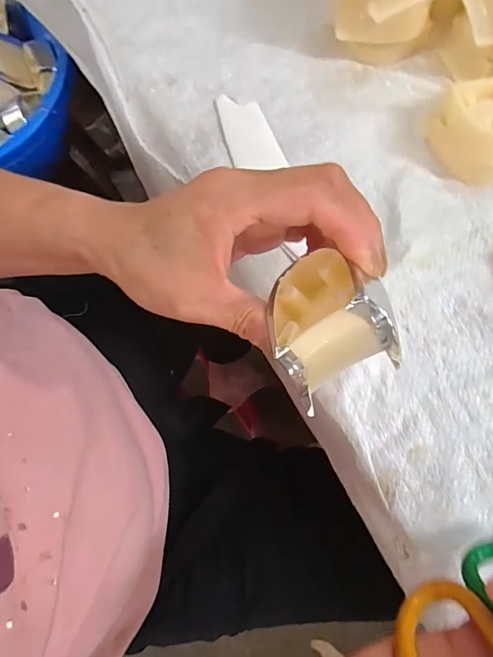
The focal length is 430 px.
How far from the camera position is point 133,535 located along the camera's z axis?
0.886ft

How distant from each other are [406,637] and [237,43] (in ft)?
1.228

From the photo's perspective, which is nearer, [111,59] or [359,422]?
[359,422]

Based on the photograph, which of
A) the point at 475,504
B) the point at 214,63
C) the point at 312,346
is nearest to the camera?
the point at 312,346

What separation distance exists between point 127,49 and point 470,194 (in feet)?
0.858

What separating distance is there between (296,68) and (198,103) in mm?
73

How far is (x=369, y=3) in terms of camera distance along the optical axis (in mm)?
256

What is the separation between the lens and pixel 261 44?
311 millimetres

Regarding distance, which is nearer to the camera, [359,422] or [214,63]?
[359,422]

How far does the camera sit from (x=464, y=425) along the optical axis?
246mm

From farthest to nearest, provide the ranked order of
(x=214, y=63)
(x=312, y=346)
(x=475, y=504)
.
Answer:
(x=214, y=63)
(x=475, y=504)
(x=312, y=346)

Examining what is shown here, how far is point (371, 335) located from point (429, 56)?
0.260 meters

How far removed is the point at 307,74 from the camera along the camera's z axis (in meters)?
0.304

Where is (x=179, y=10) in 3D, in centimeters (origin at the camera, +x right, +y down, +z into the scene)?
(-4.5, -23.3, 32.7)

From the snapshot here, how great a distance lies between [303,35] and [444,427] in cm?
28.4

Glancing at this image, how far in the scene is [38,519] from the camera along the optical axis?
0.218m

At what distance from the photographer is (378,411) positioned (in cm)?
25.5

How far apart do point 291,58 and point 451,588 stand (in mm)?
343

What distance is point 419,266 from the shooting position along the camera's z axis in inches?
10.34

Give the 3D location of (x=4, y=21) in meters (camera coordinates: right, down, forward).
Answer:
(-0.291, -0.376, 0.568)

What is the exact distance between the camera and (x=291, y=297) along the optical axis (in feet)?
0.631

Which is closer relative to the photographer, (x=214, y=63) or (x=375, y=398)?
(x=375, y=398)

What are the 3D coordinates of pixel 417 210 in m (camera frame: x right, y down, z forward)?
(0.114, -0.076, 0.273)
